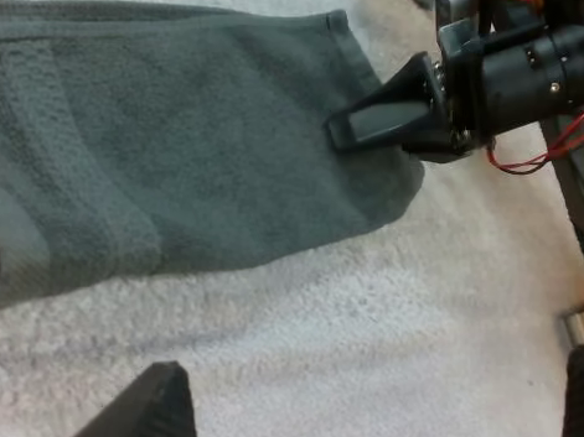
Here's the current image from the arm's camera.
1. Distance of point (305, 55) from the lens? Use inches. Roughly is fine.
About 18in.
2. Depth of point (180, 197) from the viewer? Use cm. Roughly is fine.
About 37cm.
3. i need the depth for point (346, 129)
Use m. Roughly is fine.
About 0.44m.
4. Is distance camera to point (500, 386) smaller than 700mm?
Yes.
